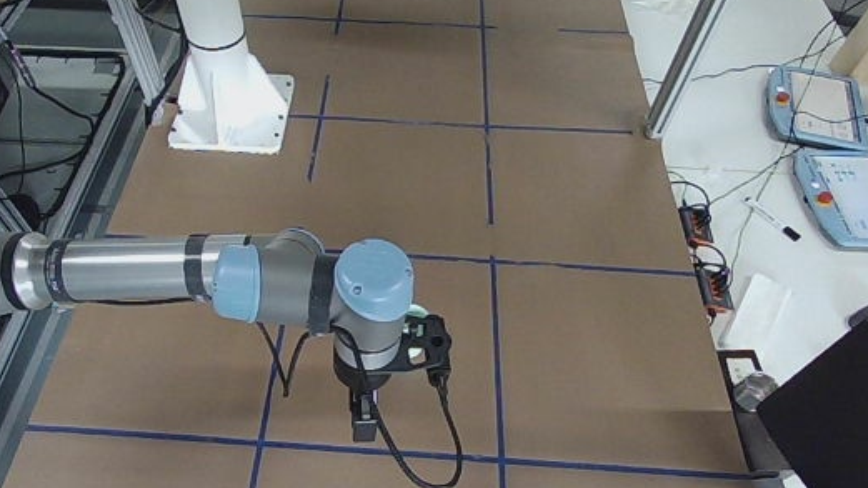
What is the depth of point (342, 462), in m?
1.009
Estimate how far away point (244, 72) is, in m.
1.352
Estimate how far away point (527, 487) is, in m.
0.980
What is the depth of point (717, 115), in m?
1.645
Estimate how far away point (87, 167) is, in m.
2.412
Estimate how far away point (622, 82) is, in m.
1.565
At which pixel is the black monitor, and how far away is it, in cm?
(847, 418), 82.1 cm
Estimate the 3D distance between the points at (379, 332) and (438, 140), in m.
0.920
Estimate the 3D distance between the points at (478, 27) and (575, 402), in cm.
110.2
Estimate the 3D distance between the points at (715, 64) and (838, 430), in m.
1.289
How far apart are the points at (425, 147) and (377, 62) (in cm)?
34.0
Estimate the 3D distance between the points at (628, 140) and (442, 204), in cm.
49.0
